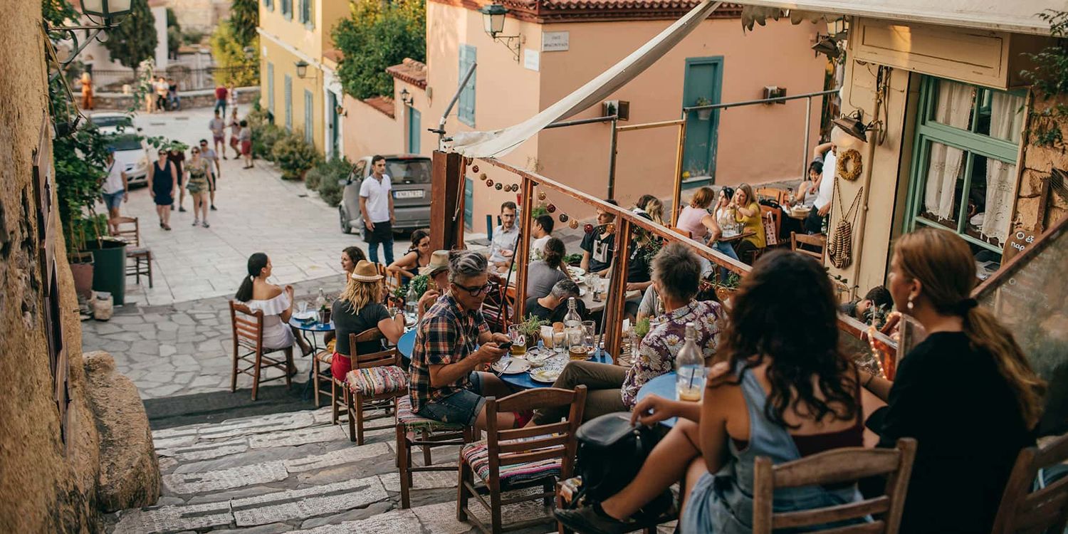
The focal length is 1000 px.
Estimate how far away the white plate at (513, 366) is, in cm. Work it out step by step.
Endpoints: (492, 365), (530, 365)
Real size ≈ 24.0 cm
Size in the image = 530 - 492 = 38 px
Distance = focal length × real size / size in the image = 1000 × 24.0 / 38 = 631.6 cm
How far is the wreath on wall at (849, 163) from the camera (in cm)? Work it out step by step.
Endpoints: (849, 149), (849, 181)
Real size ≈ 30.0 cm
Size in the image = 181 - 149 = 32 px
Distance = focal length × real size / size in the image = 1000 × 30.0 / 32 = 937.5 cm
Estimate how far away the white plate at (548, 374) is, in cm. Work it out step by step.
Endpoints: (529, 373), (561, 372)
Real size ≈ 19.5 cm
Size in the image = √((561 - 529)² + (373 - 372)²) = 32 px
Distance = focal length × real size / size in the image = 1000 × 19.5 / 32 = 609.4 cm
